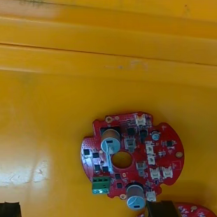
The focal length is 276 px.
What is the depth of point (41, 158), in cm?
25.5
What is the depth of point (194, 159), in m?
0.262
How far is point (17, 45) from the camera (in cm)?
15.2
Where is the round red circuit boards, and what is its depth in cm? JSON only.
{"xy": [131, 155], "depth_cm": 24.6}
